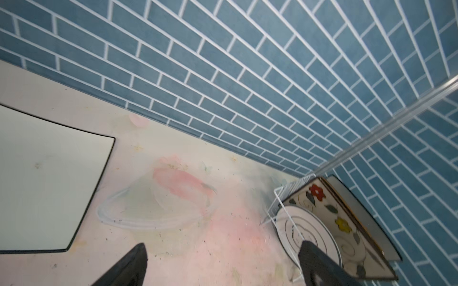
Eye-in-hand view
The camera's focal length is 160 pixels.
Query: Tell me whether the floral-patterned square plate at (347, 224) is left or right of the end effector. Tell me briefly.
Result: Right, no doubt.
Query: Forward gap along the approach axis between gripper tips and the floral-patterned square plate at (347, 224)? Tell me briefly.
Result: 18.5 centimetres ahead.
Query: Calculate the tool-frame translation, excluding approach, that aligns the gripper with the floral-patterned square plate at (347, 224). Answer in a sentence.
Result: Move 27.5 centimetres to the right and 19.2 centimetres down.
